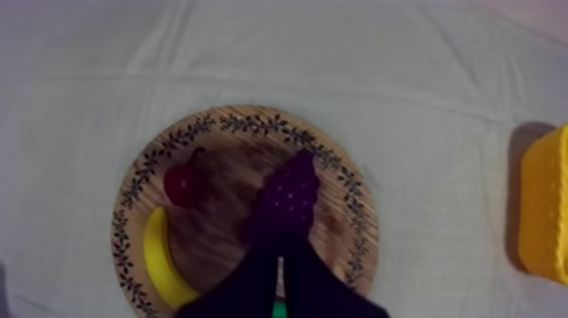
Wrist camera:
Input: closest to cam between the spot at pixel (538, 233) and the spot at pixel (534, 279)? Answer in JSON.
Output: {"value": "spot at pixel (538, 233)"}
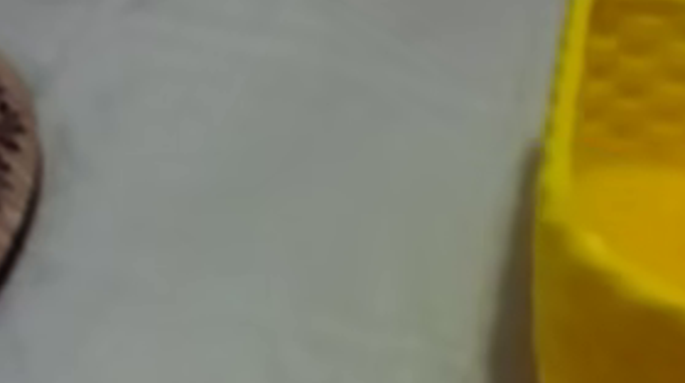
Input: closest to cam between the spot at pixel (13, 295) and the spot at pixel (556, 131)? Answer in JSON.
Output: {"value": "spot at pixel (556, 131)"}
